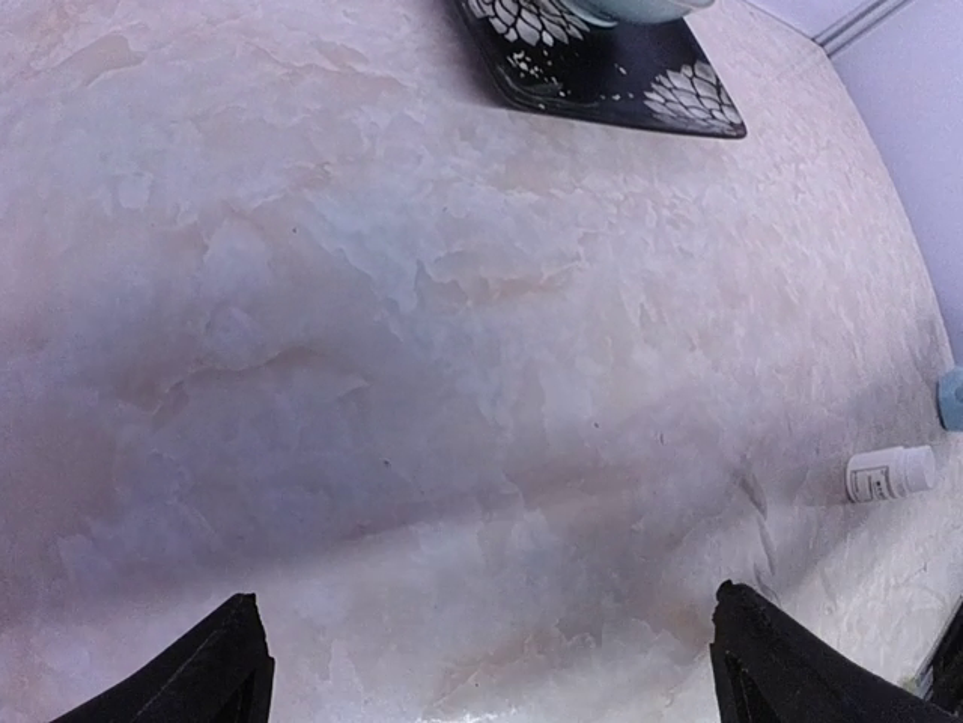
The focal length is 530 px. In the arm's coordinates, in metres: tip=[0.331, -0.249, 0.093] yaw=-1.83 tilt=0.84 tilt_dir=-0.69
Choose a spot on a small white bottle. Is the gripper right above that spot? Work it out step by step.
Small white bottle: pixel (894, 473)
Where the gripper would land: (383, 580)
Offset right in the image ≈ 0.303 m
Offset up in the image ≈ 0.024 m
Image right, in the arm's axes = (cos(yaw), sin(yaw)) = (cos(-1.83), sin(-1.83)) = (-0.256, -0.967)
Image up, in the arm's axes = (-sin(yaw), cos(yaw)) = (0.967, -0.256)
Move = offset right · image right + offset up · image up = 0.303 · (-0.256, -0.967) + 0.024 · (0.967, -0.256) = (-0.054, -0.299) m
Goal = tip + move = (0.331, -0.249) + (-0.054, -0.299) = (0.277, -0.548) m
Distance to move = √((-0.054)² + (-0.299)²) = 0.304 m
Lined up (within 0.02 m)? 0.304 ≥ 0.02, so no
